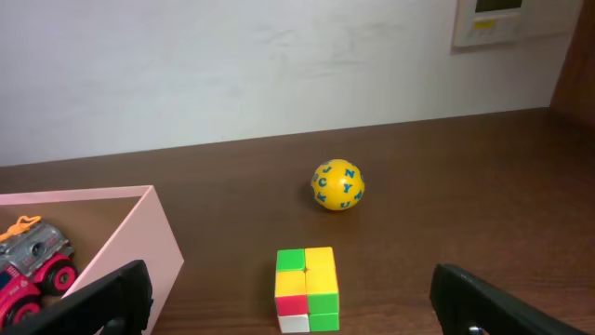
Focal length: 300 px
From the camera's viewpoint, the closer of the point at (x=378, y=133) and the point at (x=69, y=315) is the point at (x=69, y=315).
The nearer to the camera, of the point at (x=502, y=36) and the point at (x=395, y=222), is the point at (x=395, y=222).
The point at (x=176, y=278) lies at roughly 0.319 metres from the camera.
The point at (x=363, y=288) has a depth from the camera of 0.287 metres.
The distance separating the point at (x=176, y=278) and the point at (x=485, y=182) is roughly 0.416 metres.
